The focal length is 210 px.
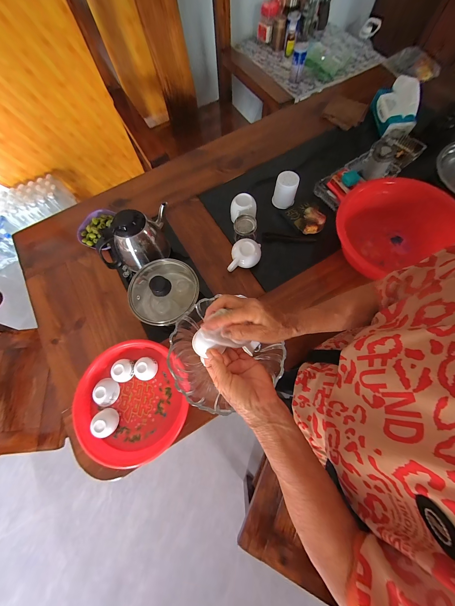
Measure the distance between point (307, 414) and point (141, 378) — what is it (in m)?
0.37

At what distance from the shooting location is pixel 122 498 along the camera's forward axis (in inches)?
41.25

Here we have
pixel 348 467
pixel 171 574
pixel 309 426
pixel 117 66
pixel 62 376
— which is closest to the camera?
pixel 348 467

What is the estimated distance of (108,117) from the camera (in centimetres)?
116.1

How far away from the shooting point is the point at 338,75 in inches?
43.29

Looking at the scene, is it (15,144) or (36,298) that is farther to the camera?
(15,144)

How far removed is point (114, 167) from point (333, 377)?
164.8 centimetres

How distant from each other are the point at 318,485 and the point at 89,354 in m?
0.55

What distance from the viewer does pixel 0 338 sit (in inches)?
35.46

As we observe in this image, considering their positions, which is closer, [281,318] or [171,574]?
[281,318]

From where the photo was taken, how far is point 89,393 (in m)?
0.49

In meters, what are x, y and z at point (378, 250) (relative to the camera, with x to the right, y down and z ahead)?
(0.420, -0.148, 0.597)

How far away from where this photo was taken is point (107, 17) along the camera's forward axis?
0.90 metres

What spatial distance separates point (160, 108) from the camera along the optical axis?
124.9cm

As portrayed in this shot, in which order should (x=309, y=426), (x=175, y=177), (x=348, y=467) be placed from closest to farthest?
(x=348, y=467) < (x=309, y=426) < (x=175, y=177)

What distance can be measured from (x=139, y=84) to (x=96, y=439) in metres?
1.60

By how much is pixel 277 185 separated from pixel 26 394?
3.911 feet

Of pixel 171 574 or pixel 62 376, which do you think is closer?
pixel 62 376

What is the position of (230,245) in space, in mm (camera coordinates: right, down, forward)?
(9, -166, 618)

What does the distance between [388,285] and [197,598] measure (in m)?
1.50

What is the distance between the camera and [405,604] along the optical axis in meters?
0.17

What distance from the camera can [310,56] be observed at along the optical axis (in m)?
1.05

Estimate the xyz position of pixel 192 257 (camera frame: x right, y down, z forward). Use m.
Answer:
(-0.102, -0.132, 0.621)
